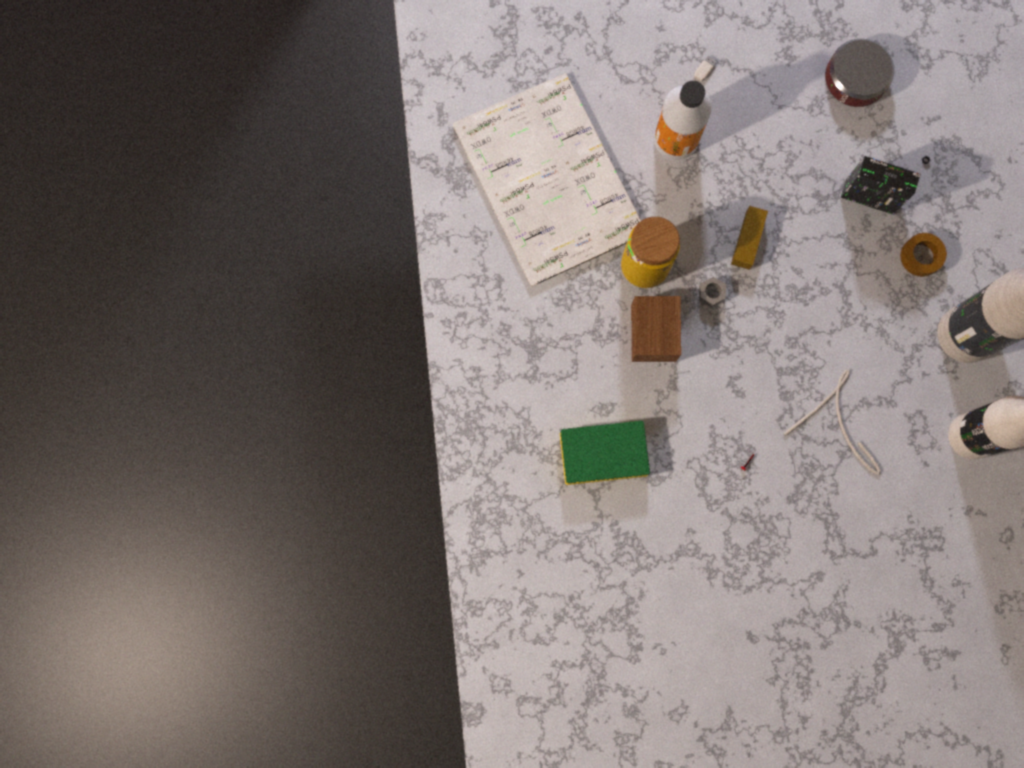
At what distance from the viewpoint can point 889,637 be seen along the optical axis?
1485 mm

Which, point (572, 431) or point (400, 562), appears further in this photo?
point (400, 562)

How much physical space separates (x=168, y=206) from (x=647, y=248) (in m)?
1.20

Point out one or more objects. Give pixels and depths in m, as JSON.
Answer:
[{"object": "nut", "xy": [712, 300], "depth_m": 1.540}, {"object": "box", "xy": [880, 185], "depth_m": 1.503}]

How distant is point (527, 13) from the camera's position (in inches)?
64.01

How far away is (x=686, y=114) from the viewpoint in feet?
4.82

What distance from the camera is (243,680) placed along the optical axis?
2.15 meters

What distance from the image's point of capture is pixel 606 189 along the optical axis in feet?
5.16

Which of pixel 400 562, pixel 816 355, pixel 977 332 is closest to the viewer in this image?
pixel 977 332

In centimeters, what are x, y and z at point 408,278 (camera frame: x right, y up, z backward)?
(-19.7, 20.1, -227.8)

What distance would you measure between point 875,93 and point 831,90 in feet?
0.19

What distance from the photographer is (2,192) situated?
2.31 meters

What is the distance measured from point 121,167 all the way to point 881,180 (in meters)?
1.48

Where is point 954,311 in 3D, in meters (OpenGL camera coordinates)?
(0.554, 0.091, -1.502)

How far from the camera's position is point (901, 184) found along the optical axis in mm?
1492

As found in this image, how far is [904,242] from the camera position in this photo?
1571mm

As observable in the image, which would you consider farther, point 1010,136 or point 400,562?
point 400,562

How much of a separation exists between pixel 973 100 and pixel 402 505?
1.18 meters
